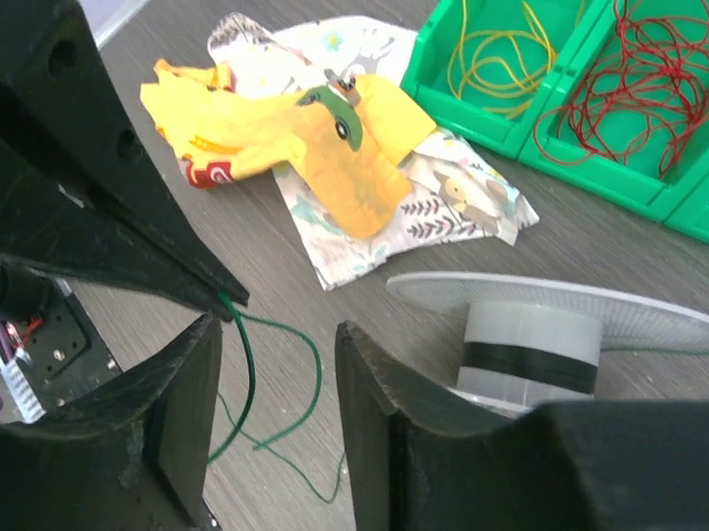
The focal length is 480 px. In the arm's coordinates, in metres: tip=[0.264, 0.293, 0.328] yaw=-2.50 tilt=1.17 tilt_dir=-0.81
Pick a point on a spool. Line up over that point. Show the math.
Spool: pixel (544, 323)
Spot straight below the gripper: (372, 380)
Gap right in the picture ≈ 0.117 m
Gap up in the picture ≈ 0.024 m
Picture right, in the arm's axes = (cos(yaw), sin(yaw)) = (cos(-2.50), sin(-2.50)) = (-0.801, -0.598)
Picture up, in the arm's axes = (-sin(yaw), cos(yaw)) = (0.598, -0.801)
Move = gap right × picture right + gap up × picture up = 0.117 × (-0.801, -0.598) + 0.024 × (0.598, -0.801) = (-0.079, -0.089) m
New position = tip + move = (0.264, 0.293) + (-0.079, -0.089) = (0.185, 0.204) m
Length of the move = √((-0.079)² + (-0.089)²) = 0.119 m
Lined up to begin with (within 0.02 m)? 0.119 ≥ 0.02, so no
